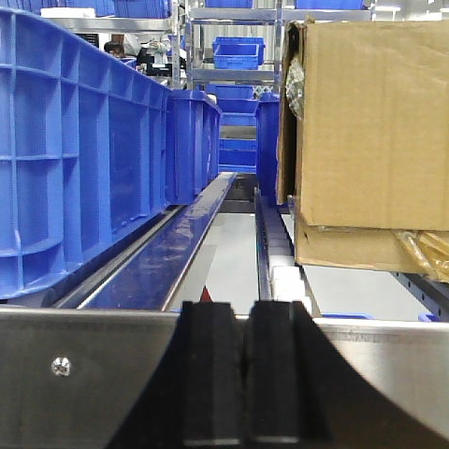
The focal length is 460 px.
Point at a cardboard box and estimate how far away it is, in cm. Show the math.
Location: (419, 123)
Edges: (408, 21), (408, 272)
Size in the image = 272 − 21 = 251 px
Physical size ≈ 19.3 cm
Distance = focal length × physical size / size in the image = 460 × 19.3 / 251 = 35.4 cm
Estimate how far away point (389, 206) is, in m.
0.360
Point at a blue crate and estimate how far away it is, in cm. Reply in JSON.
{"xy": [46, 151], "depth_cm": 28.7}
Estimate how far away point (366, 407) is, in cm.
7.3
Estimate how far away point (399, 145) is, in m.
0.354
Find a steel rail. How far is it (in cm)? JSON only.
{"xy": [53, 373], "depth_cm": 19.2}
